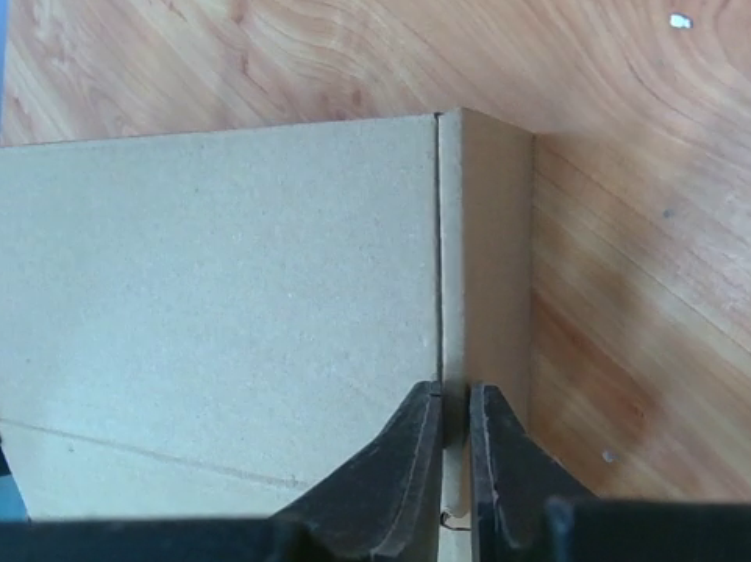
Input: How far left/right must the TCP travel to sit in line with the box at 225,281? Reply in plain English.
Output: In the left-right direction, the box at 225,281 is displaced from the claw by 5.3 cm to the left.
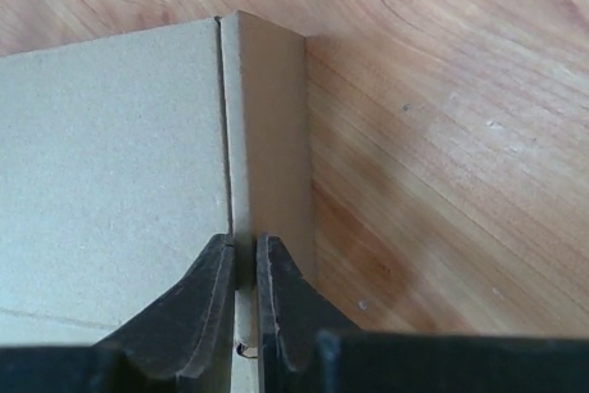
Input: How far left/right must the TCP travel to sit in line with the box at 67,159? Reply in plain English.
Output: In the left-right direction, the box at 67,159 is displaced from the claw by 5.0 cm to the left.
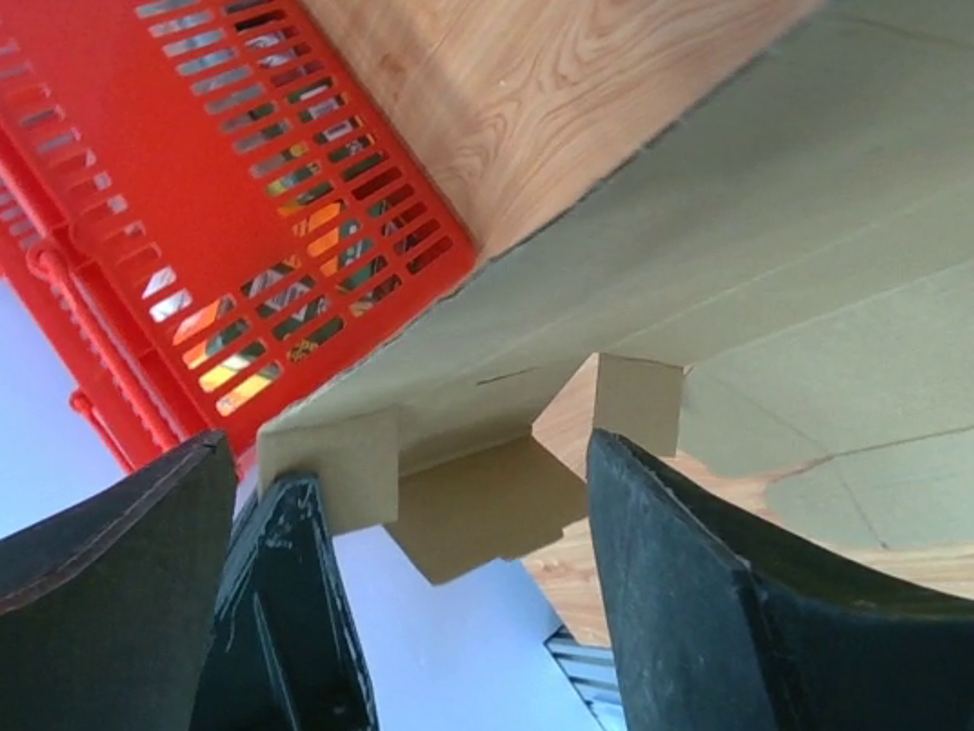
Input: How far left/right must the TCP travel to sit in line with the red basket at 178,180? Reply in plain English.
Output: In the left-right direction, the red basket at 178,180 is displaced from the claw by 12.7 cm to the left.
